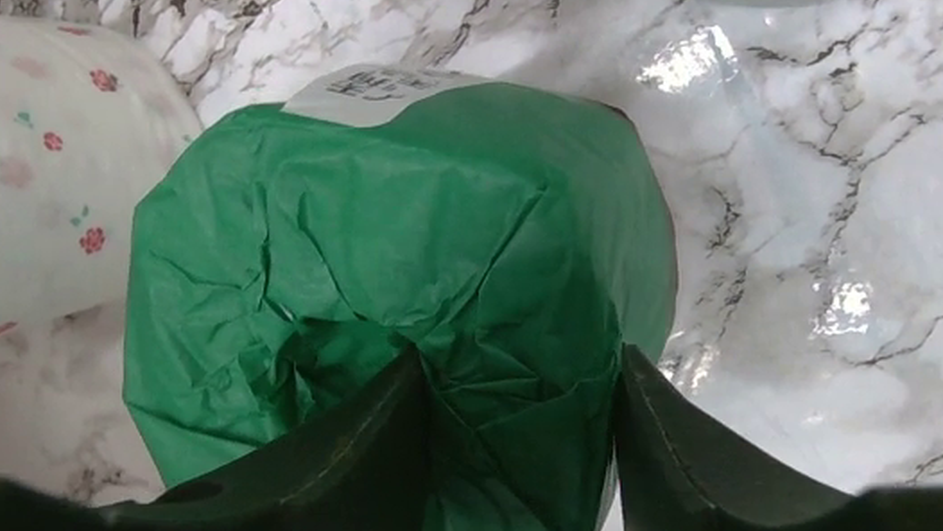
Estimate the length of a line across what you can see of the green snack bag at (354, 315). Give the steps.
True span: about 9.5 cm
Endpoints: (132, 239), (611, 403)
Span in pixels = sqrt((611 - 132)^2 + (403 - 239)^2) = 506 px
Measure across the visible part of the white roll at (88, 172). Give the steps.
True span: about 10.0 cm
Endpoints: (88, 27), (88, 307)
Span in pixels = 307 - 27 = 280 px
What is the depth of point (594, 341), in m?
0.123
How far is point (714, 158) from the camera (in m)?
0.209
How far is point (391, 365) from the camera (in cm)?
12.7
